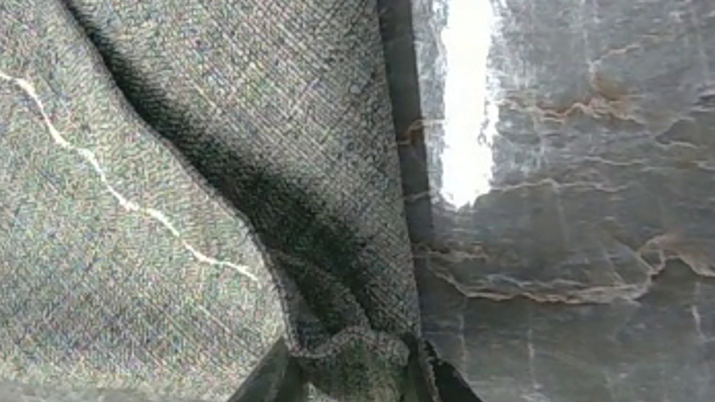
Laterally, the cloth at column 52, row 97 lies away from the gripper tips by 6.1 cm to the left.
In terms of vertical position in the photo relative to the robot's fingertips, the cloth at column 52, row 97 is further up.
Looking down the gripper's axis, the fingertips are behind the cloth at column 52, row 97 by 4.6 cm.
